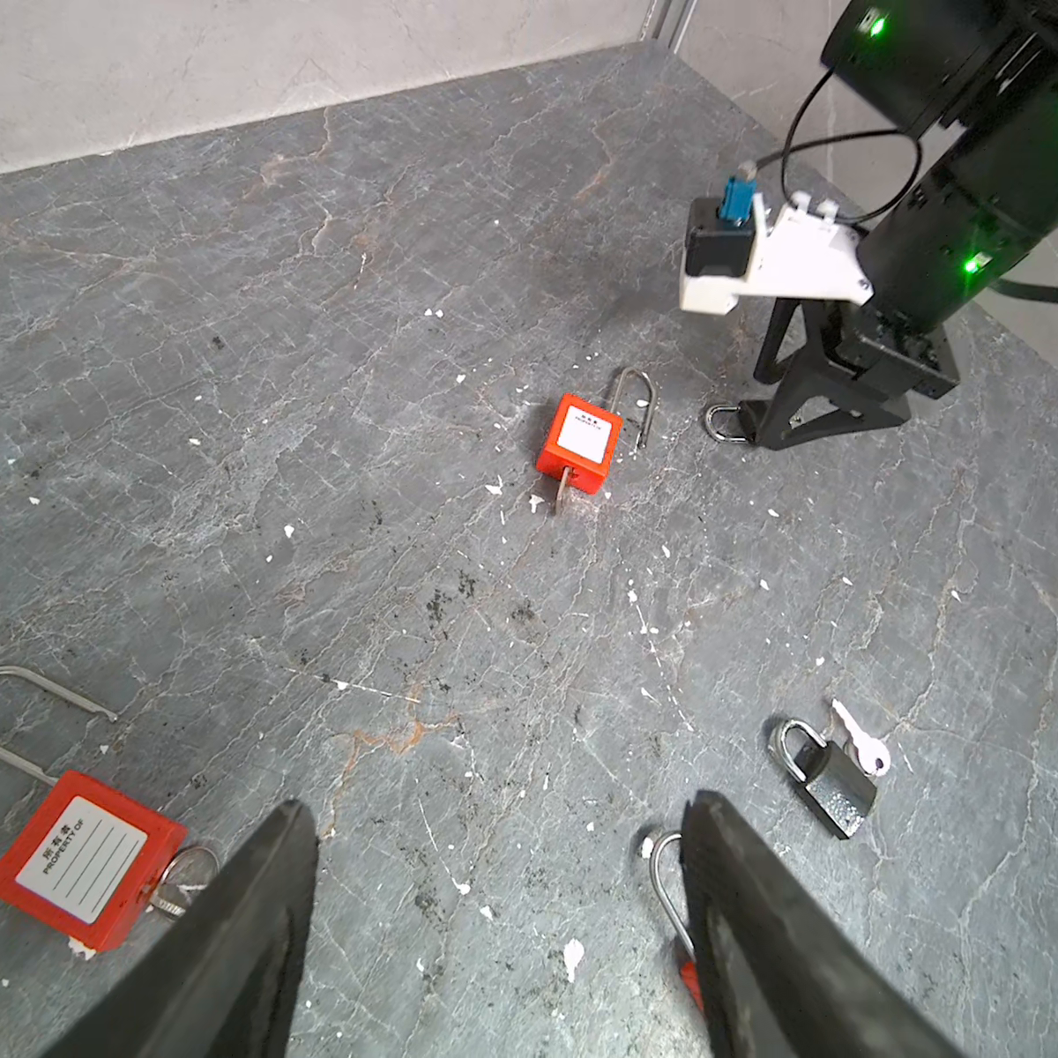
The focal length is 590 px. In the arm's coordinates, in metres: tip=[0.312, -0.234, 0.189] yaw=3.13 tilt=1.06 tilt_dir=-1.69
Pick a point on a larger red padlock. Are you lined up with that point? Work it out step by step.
Larger red padlock: pixel (86, 856)
Spot straight below the gripper: (411, 890)
Gap right in the image ≈ -0.114 m
Gap up in the image ≈ 0.009 m
Image right, in the arm's axes = (cos(yaw), sin(yaw)) = (cos(3.13), sin(3.13)) = (-1.000, 0.012)
Image up, in the arm's axes = (-sin(yaw), cos(yaw)) = (-0.012, -1.000)
Move = gap right * image right + gap up * image up = -0.114 * (-1.000, 0.012) + 0.009 * (-0.012, -1.000) = (0.114, -0.010) m
New position = tip + move = (0.312, -0.234) + (0.114, -0.010) = (0.426, -0.244) m
Length of the move = sqrt(0.114^2 + (-0.010)^2) = 0.114 m
Lined up (within 0.02 m)? 0.114 >= 0.02, so no
